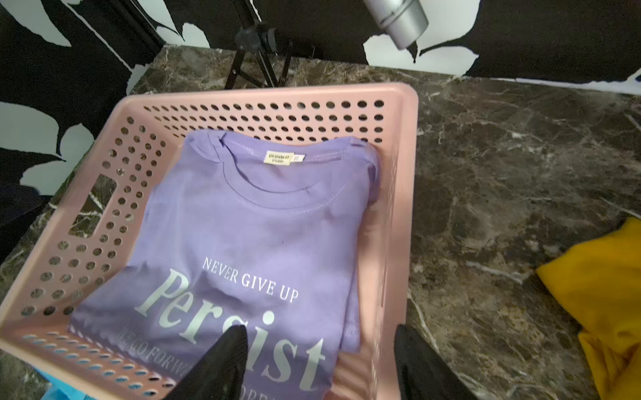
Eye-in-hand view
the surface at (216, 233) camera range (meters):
0.240
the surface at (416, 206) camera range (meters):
0.229
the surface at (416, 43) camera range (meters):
0.287
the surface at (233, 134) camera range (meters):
0.271
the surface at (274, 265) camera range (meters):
0.215
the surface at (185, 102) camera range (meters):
0.249
